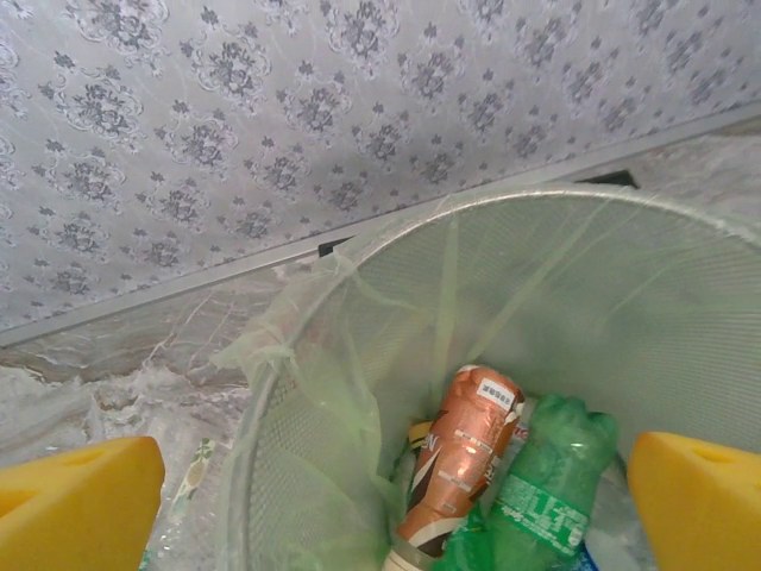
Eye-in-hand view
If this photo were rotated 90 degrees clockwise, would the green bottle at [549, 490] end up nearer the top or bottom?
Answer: bottom
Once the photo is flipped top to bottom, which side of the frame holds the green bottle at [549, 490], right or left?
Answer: right
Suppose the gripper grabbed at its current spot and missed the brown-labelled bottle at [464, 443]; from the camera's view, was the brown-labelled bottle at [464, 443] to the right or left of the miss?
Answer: right
